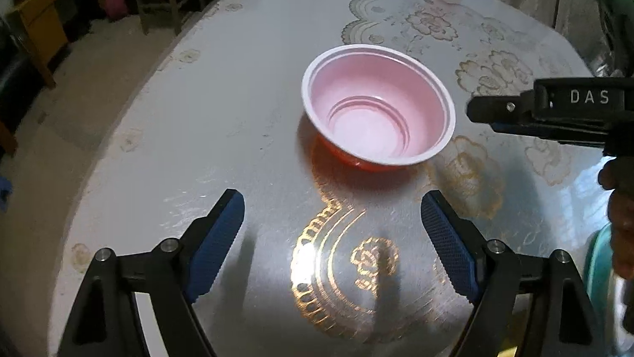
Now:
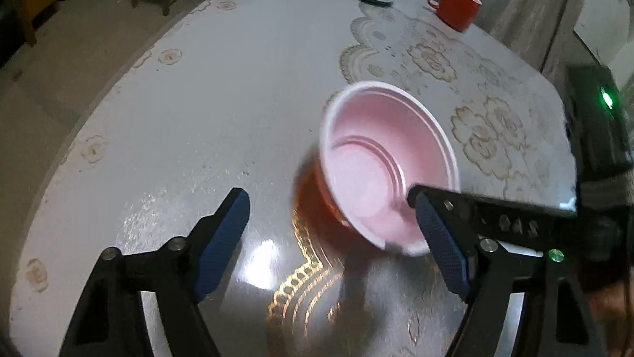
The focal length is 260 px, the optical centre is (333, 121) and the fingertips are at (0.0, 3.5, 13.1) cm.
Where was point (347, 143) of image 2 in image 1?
[347, 105]
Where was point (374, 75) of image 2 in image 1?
[376, 43]
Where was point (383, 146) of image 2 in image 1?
[386, 101]
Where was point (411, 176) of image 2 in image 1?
[415, 123]
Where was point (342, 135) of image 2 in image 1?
[340, 99]
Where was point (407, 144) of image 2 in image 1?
[407, 97]
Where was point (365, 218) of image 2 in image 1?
[377, 160]
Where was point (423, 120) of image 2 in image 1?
[418, 73]
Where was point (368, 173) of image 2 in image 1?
[376, 122]
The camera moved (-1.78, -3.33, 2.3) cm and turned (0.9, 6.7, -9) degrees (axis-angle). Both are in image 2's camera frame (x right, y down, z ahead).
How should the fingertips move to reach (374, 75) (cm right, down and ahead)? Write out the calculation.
Same point in image 1: (376, 43)
Lens distortion: too large to triangulate
Depth ≈ 30.3 cm
Right of the camera = (x − centre x) × depth / focal length = (374 − 333) × 30.3 / 260 = 4.8 cm
Down from the camera = (y − centre y) × depth / focal length = (75 − 121) × 30.3 / 260 = -5.4 cm
Offset = (right, down, depth) − fingertips = (4.8, -5.4, 30.3) − (0.0, 3.5, 13.1) = (4.8, -8.9, 17.2) cm
Would the fingertips close on that exact spot? no
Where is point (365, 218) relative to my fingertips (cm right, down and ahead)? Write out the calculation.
Same point in image 1: (377, 160)
Lens distortion: too large to triangulate
Depth ≈ 18.1 cm
Right of the camera ≈ 2.4 cm
Down from the camera ≈ 7.2 cm
Offset = (right, down, depth) − fingertips = (2.4, 7.2, 18.1) − (0.0, 3.5, 13.1) = (2.4, 3.7, 5.0) cm
Would the fingertips close on that exact spot? no
